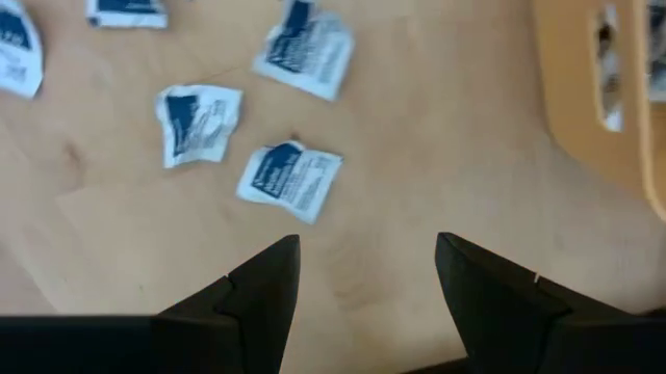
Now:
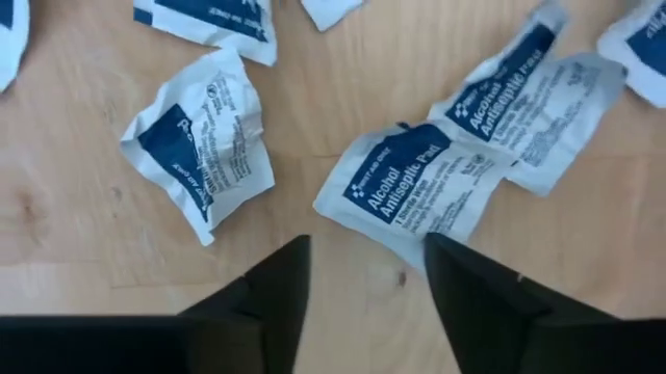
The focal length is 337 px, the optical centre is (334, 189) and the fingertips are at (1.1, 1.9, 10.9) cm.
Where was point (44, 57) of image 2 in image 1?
[54, 65]
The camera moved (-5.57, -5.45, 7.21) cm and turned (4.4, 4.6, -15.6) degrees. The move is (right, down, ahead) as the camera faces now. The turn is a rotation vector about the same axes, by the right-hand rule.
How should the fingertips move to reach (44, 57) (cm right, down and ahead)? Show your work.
In image 1: (54, 65)
Lens distortion: too large to triangulate
Depth: about 9.9 cm
Right of the camera: about -8.7 cm
Down from the camera: about -3.9 cm
Offset = (right, down, depth) - fingertips = (-8.7, -3.9, 9.9) - (1.1, 1.9, 10.9) = (-9.8, -5.8, -1.0) cm
Between the fingers? no
